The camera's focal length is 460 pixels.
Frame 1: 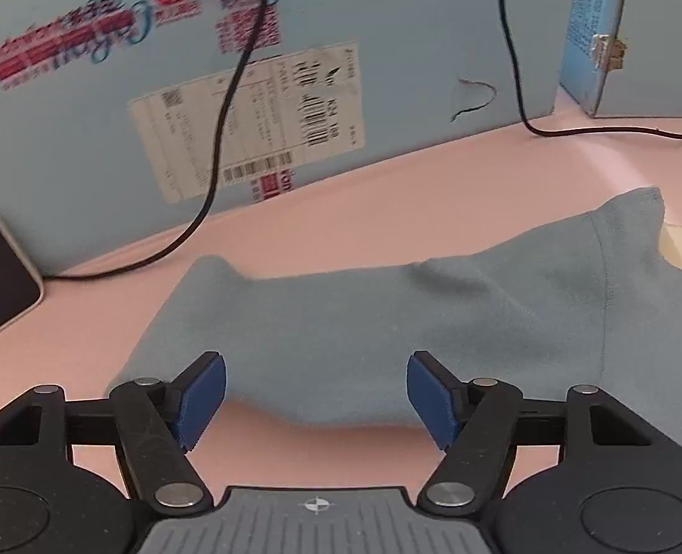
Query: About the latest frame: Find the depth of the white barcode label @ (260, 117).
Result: 239 millimeters, roughly.
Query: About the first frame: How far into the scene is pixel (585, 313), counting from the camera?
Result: I'd estimate 210 millimeters.
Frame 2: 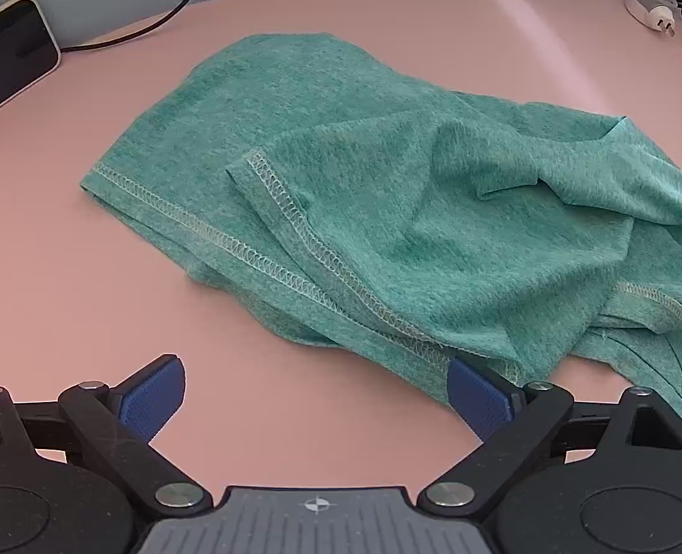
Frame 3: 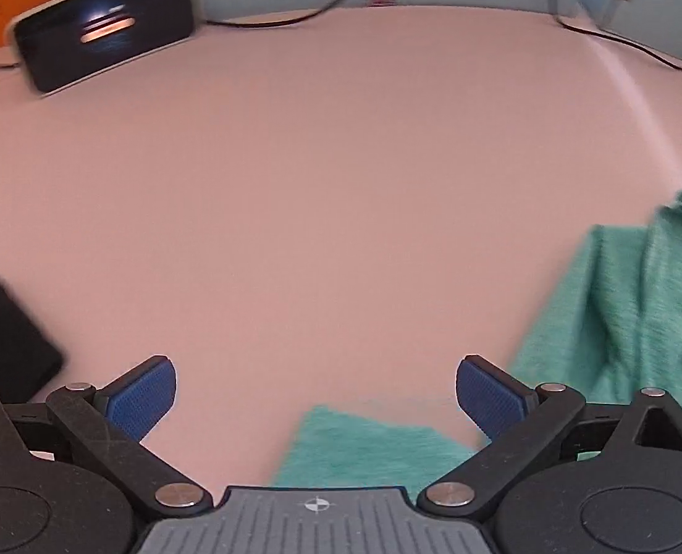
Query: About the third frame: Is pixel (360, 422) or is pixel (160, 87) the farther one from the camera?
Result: Pixel (160, 87), I'd say.
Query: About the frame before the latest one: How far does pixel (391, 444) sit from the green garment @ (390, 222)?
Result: It's about 109 millimeters.
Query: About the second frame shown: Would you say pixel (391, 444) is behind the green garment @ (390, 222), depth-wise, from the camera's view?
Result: Nope.
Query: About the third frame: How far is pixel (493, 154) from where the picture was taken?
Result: The camera is 293 millimeters from pixel (493, 154).
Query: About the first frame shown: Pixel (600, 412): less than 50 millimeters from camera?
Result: Nope.
